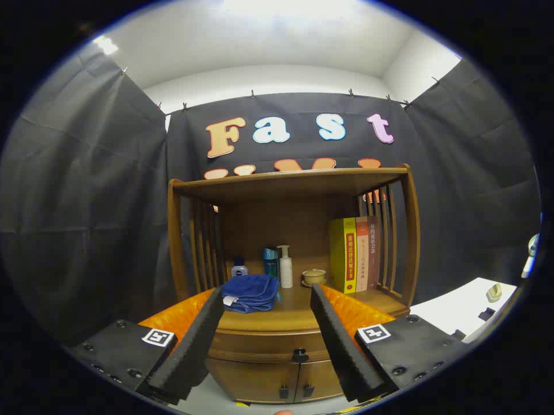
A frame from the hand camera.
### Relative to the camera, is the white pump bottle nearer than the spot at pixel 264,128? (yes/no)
Yes.

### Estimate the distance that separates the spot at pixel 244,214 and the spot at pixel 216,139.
29.6 inches.

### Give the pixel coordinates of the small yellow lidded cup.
314,277

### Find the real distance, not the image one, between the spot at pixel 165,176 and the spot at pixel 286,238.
35.3 inches.

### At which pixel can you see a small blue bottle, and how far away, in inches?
239,268, 25.5 inches

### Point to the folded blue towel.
250,293

